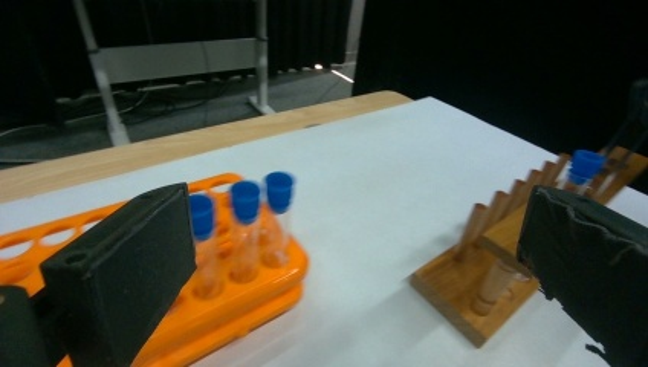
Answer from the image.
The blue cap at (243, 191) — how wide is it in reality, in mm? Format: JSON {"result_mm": 13}
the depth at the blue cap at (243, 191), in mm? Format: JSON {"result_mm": 166}
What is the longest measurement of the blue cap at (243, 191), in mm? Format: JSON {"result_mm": 22}
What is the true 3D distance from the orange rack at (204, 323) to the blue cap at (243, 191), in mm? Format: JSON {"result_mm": 82}
